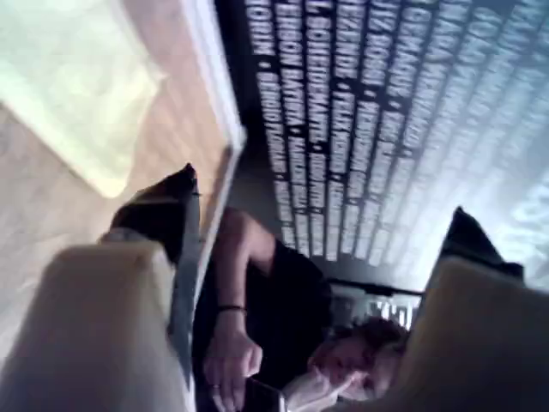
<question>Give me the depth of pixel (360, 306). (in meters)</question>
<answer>1.74</answer>
